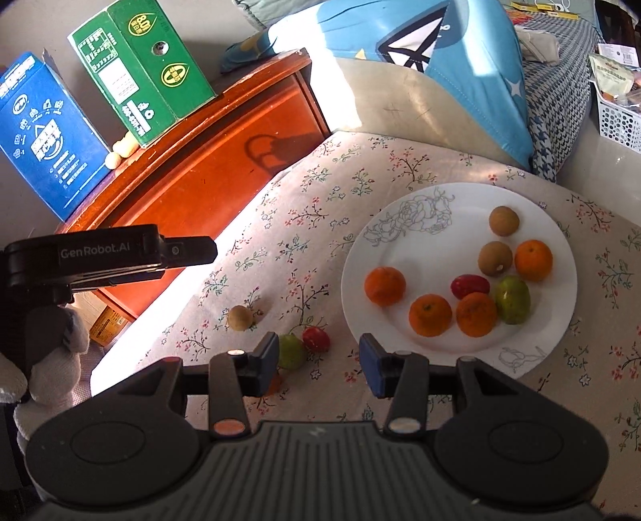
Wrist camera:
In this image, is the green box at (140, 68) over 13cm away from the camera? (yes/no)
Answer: Yes
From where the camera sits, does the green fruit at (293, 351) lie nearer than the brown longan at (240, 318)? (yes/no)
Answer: Yes
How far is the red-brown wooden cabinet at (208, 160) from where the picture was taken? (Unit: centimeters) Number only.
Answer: 37.4
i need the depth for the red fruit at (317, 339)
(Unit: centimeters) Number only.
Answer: 23.9
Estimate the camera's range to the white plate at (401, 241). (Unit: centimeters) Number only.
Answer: 27.2
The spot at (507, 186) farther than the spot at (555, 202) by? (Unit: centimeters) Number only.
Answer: 3.5
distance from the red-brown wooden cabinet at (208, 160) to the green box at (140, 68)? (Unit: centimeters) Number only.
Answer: 16.5
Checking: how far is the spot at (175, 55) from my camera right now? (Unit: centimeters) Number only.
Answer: 25.8
